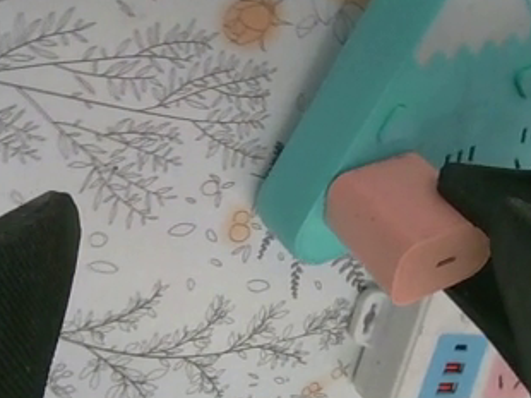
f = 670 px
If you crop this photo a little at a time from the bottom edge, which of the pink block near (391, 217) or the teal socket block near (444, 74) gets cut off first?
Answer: the pink block
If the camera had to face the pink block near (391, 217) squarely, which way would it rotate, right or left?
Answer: right
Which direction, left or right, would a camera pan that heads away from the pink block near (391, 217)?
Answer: left
